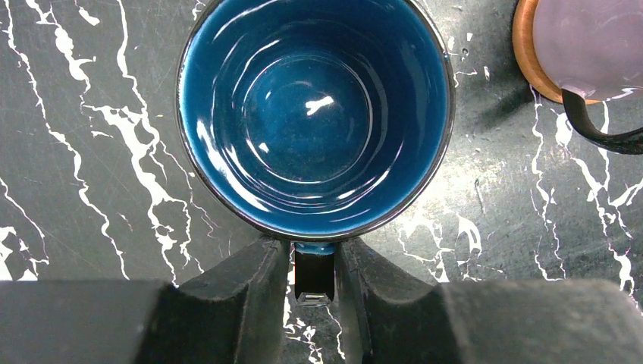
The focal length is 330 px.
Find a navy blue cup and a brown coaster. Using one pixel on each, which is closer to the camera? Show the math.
Navy blue cup: at (315, 83), depth ≈ 15.8 cm
Brown coaster: at (534, 75), depth ≈ 19.2 cm
Depths: 15.8 < 19.2
Closer: navy blue cup
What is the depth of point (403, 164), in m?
0.12
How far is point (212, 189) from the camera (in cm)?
10.6
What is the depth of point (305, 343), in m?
0.21
